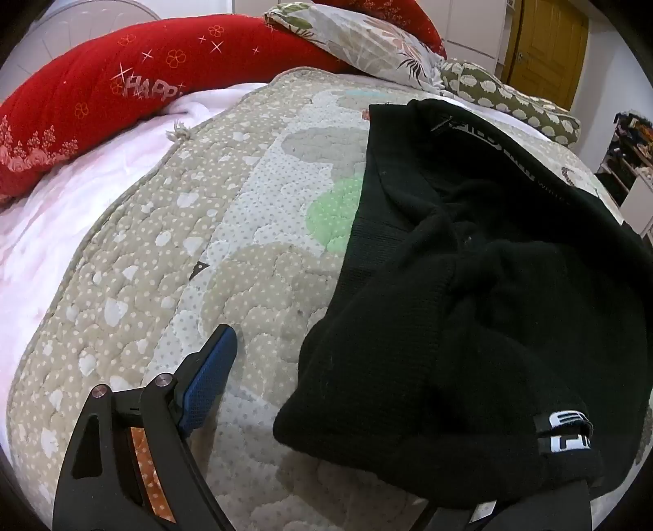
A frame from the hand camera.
depth reading for the spot at pixel column 267, row 474 (centimeters) = 7
farther item, the spot at pixel column 109, row 300 vs the spot at pixel column 303, row 151 = spot at pixel column 303, row 151
the spot at pixel column 332, row 144 camera range (centimeters) = 21
the spot at pixel column 280, row 102 to the spot at pixel column 267, row 474 straight line (centimeters) = 36
the spot at pixel column 306, row 129 distance to camera (centimeters) = 23
distance to the spot at pixel column 280, row 102 minus distance to the spot at pixel column 225, row 267 (centimeters) = 15
range the spot at pixel column 332, row 144 to the spot at pixel column 225, row 267 (centimeters) = 15
the spot at pixel column 109, row 300 / the spot at pixel column 303, row 151 distance (centimeters) = 19
